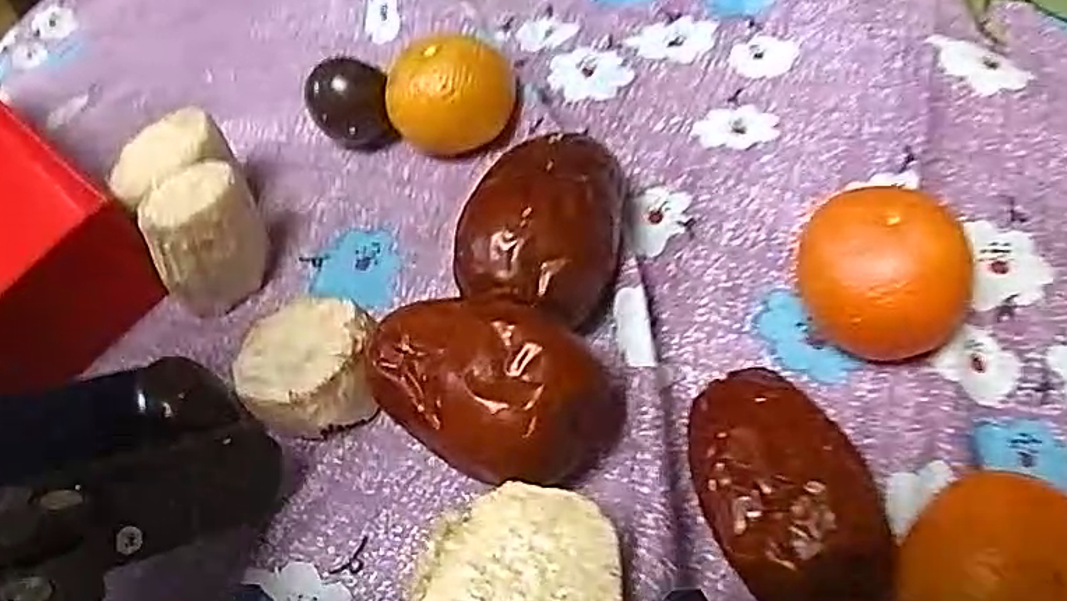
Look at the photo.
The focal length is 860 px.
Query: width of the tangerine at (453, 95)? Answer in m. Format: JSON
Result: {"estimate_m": 0.033}
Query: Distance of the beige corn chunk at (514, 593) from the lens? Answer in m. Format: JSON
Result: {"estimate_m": 0.119}
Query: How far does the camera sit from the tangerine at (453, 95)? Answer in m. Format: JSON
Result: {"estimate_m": 0.204}
